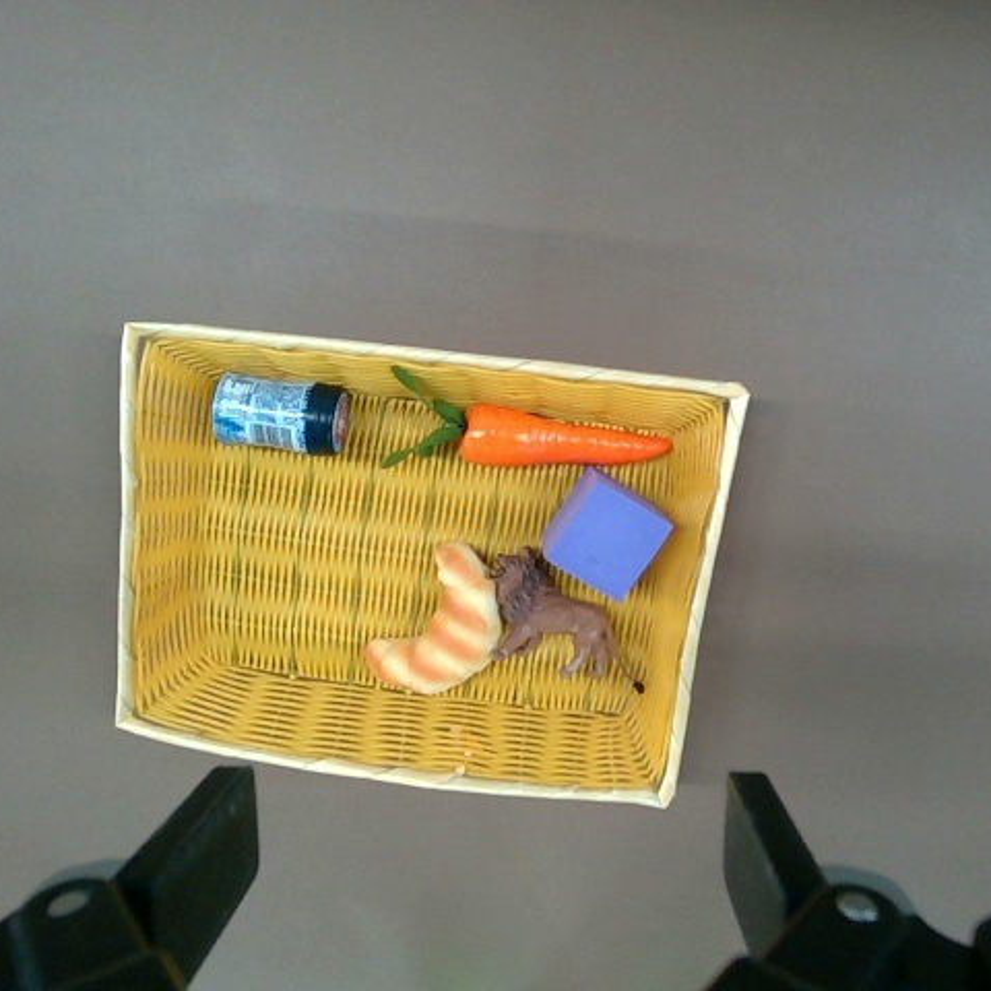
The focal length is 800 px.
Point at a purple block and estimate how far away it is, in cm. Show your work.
Location: (603, 537)
Endpoints: (561, 506), (649, 564)
Span in the image = sqrt((649 - 561)^2 + (564 - 506)^2) = 105 px
Real span: about 7.0 cm
Depth = focal length * real span / span in the image = 800 * 7.0 / 105 = 53.3 cm
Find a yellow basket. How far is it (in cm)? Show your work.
Location: (269, 562)
Endpoints: (123, 535), (704, 598)
Span in the image = sqrt((704 - 123)^2 + (598 - 535)^2) = 584 px
Real span: about 38.2 cm
Depth = focal length * real span / span in the image = 800 * 38.2 / 584 = 52.3 cm
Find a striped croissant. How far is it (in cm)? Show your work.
Location: (430, 661)
Endpoints: (405, 686), (486, 572)
Span in the image = sqrt((486 - 405)^2 + (686 - 572)^2) = 140 px
Real span: about 10.3 cm
Depth = focal length * real span / span in the image = 800 * 10.3 / 140 = 58.9 cm
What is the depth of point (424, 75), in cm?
52.5
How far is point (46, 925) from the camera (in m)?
0.10
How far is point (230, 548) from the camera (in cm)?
58.0
